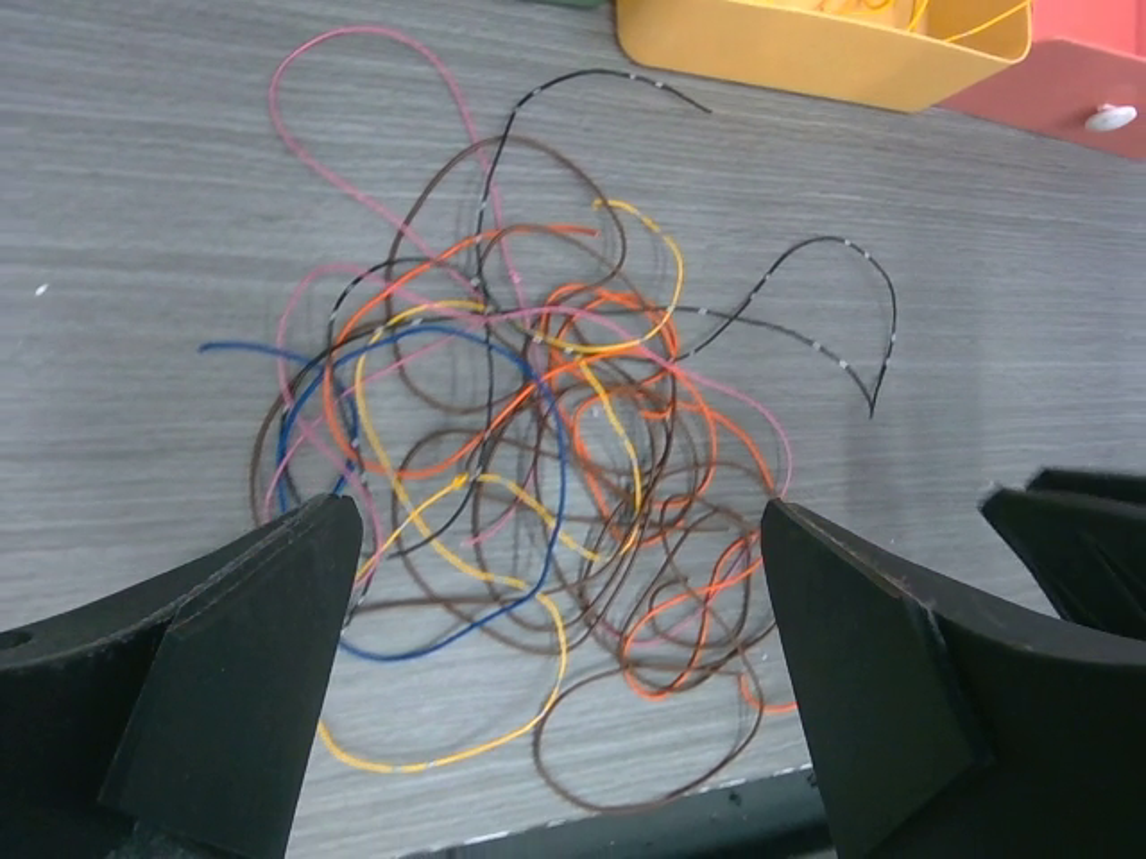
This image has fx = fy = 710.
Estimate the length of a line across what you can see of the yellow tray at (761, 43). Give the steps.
Real size ≈ 18.0 cm
Edges: (629, 56), (1025, 56)
Size in the image = 1025 - 629 = 396 px
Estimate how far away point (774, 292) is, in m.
0.335
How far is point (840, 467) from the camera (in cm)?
34.8
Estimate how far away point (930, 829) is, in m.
0.083
